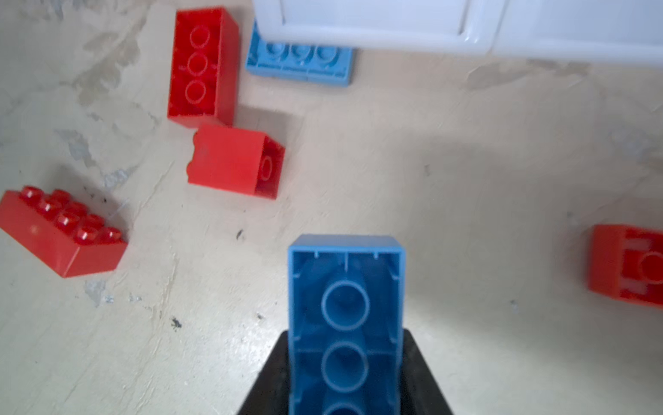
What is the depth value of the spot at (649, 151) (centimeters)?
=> Approx. 14.4 centimeters
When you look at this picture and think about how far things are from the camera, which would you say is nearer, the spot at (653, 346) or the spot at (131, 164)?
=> The spot at (653, 346)
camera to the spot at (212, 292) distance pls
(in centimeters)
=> Approx. 18.4 centimeters
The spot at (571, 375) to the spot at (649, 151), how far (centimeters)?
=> Approx. 11.6 centimeters
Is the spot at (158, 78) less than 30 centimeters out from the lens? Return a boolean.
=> True
